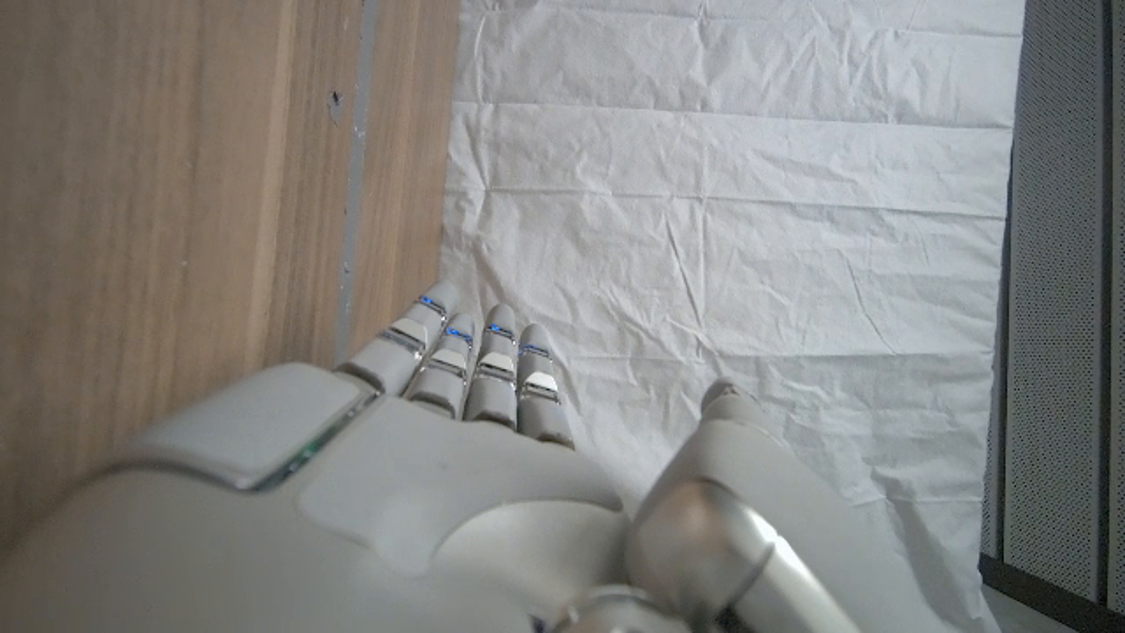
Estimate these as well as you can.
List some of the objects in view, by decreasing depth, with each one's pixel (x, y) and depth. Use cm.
gray perforated metal panel: [990, 503], 114.9 cm
white cloth sheet: [802, 203], 55.1 cm
wooden cabinet: [197, 196], 13.0 cm

